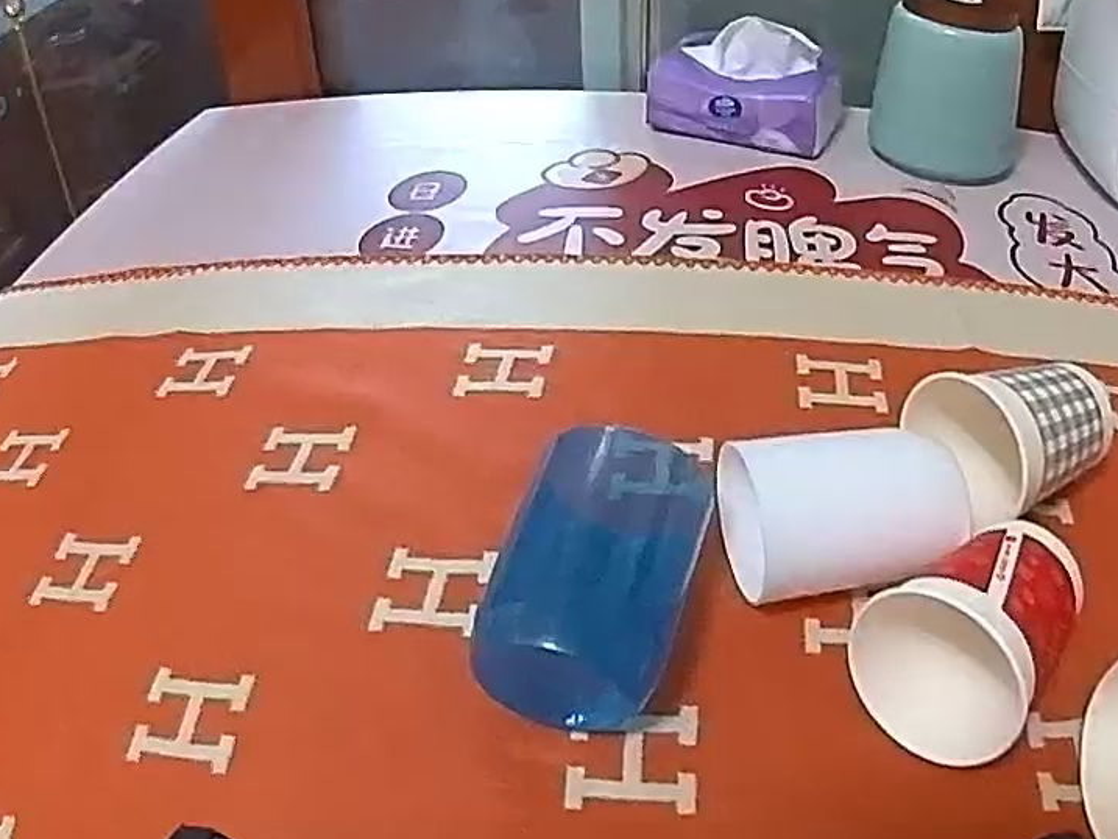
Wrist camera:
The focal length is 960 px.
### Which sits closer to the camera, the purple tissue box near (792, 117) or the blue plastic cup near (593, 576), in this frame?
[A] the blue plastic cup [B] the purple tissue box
A

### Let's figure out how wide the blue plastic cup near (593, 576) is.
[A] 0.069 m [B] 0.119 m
A

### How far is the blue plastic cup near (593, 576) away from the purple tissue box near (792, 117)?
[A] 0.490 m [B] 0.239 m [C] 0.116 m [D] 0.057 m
A

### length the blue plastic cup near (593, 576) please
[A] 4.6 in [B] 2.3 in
A

